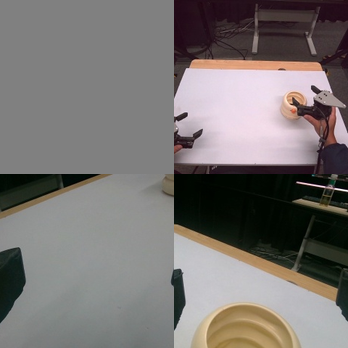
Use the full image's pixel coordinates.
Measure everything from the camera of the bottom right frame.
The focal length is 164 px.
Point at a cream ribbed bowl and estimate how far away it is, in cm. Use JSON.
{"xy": [246, 334], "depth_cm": 21.0}
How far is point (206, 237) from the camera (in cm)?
62.0
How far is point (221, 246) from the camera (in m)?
0.576
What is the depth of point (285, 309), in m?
0.326
